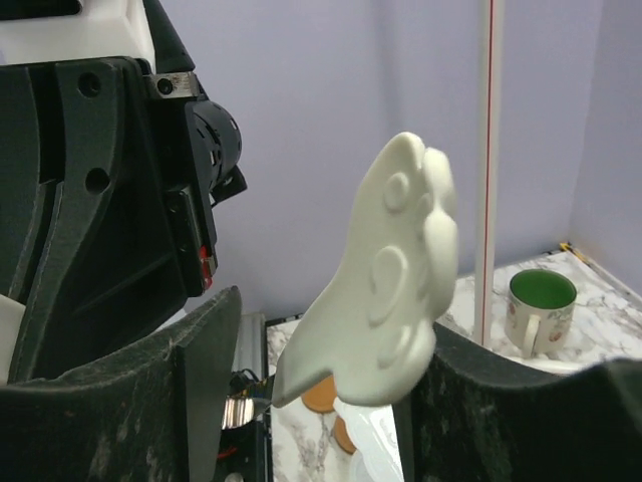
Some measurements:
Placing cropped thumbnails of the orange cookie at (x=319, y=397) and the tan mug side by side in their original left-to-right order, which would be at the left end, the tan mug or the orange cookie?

the orange cookie

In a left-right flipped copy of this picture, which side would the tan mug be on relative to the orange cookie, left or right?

left

